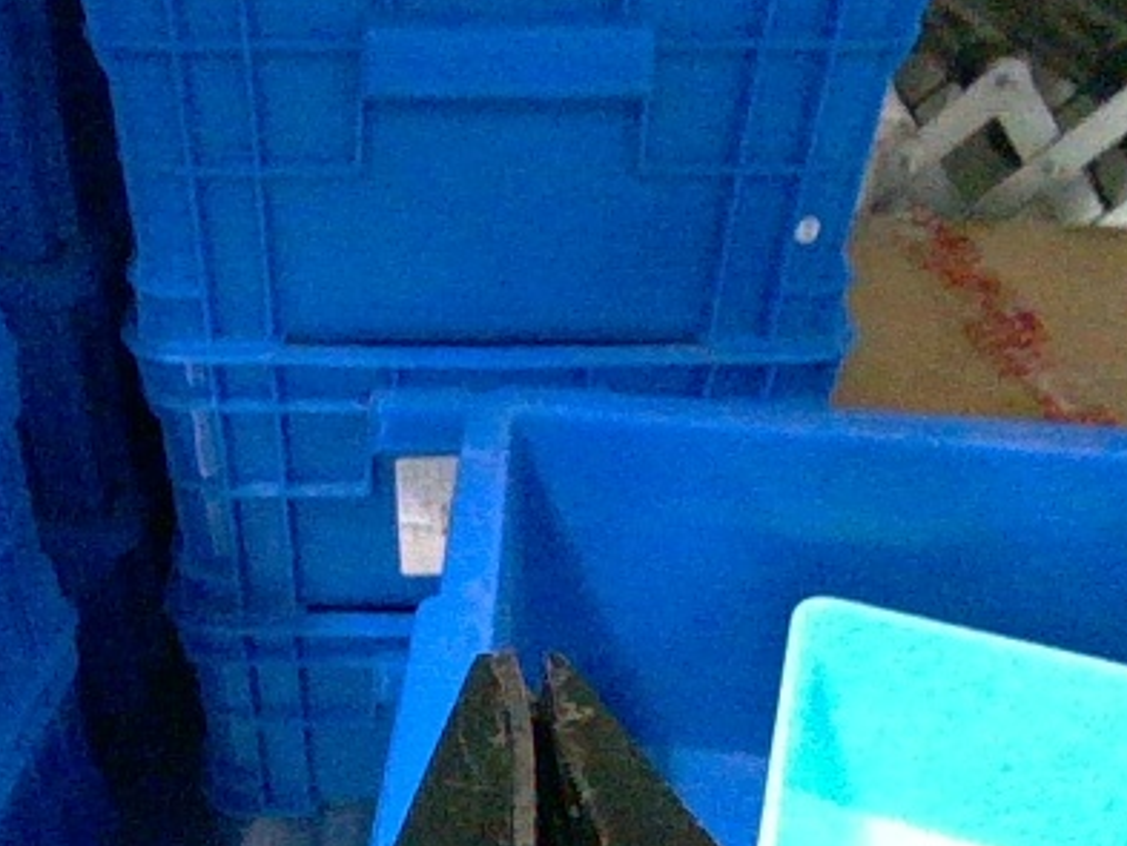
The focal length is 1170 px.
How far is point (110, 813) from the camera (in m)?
0.664
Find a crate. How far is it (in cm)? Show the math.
Position in the image: (379, 150)
Endpoints: (111, 88), (883, 96)
Apparent size = √((883 - 111)² + (96 - 88)²) = 772 px
Actual size ≈ 29.5 cm
Distance from the camera = focal length · actual size / apparent size = 1170 · 29.5 / 772 = 44.7 cm
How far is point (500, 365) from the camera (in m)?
0.492
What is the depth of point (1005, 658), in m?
0.408
